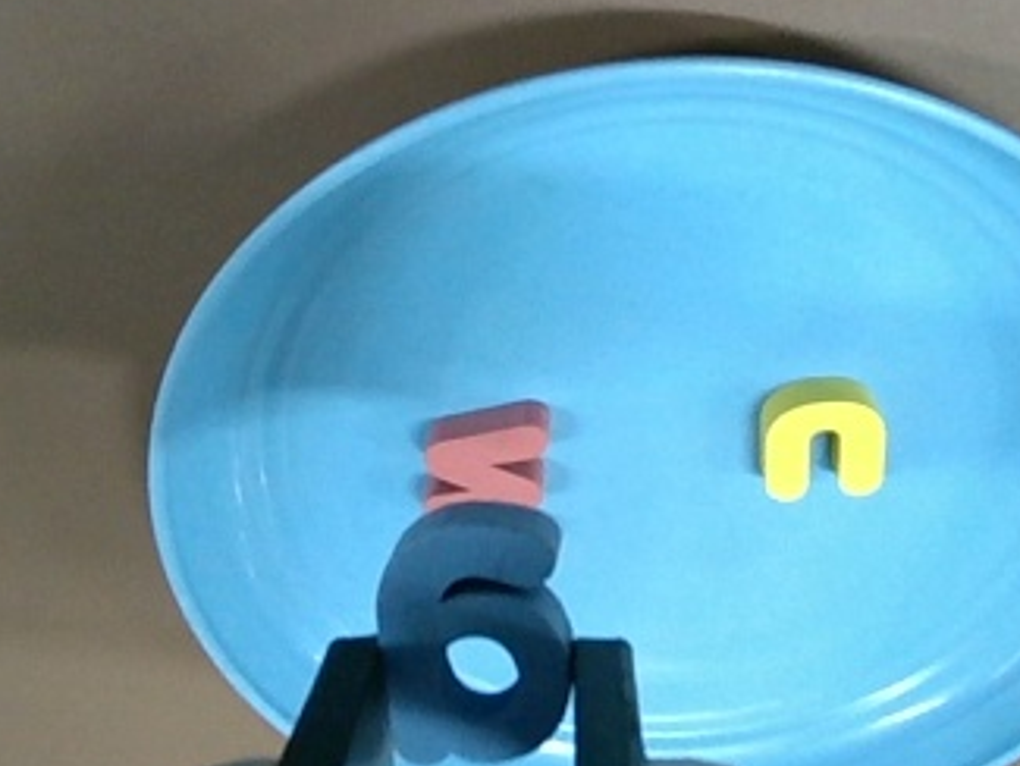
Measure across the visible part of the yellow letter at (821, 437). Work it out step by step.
Real span ≈ 2.4 cm
Opposite edges: (762, 443), (887, 432)
Span in pixels = √((887 − 762)² + (443 − 432)²) = 125 px
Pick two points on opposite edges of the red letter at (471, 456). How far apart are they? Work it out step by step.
Real span ≈ 2.3 cm
Opposite edges: (425, 456), (544, 456)
Span in pixels = 544 − 425 = 119 px
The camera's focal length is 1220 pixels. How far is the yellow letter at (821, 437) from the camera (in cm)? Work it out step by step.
Depth = focal length × real span / span in pixels = 1220 × 2.4 / 125 = 23.4 cm
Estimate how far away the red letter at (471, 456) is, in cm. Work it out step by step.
Depth = focal length × real span / span in pixels = 1220 × 2.3 / 119 = 23.6 cm
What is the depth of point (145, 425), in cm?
24.9
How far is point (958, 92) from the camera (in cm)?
20.7
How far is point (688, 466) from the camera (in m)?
0.24
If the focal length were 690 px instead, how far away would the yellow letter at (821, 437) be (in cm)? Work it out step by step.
Depth = focal length × real span / span in pixels = 690 × 2.4 / 125 = 13.2 cm
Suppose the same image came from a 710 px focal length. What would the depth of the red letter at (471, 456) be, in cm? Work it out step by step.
Depth = focal length × real span / span in pixels = 710 × 2.3 / 119 = 13.7 cm
